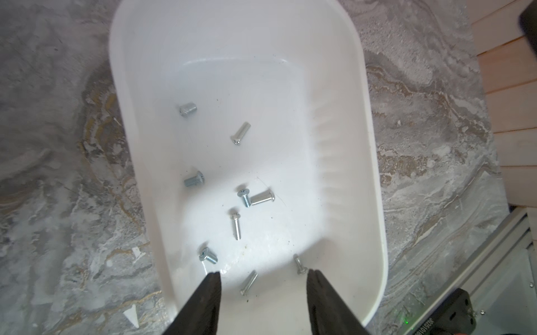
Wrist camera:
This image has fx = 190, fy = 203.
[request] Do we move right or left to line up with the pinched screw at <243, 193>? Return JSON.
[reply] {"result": "left"}
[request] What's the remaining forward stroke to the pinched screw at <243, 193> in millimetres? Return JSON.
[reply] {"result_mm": 88}
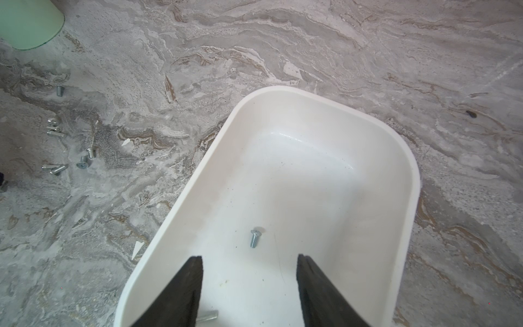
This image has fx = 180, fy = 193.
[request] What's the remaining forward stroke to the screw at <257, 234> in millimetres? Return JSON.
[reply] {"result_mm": 80}
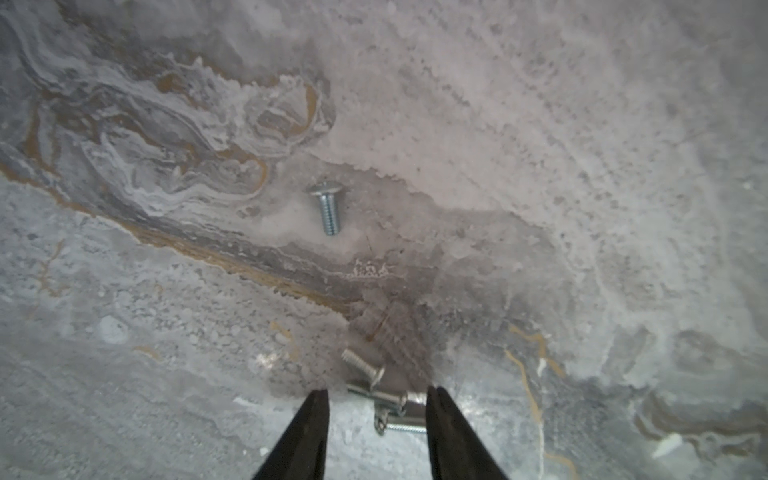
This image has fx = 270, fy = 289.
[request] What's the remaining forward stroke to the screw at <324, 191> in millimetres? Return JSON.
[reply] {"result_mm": 17}
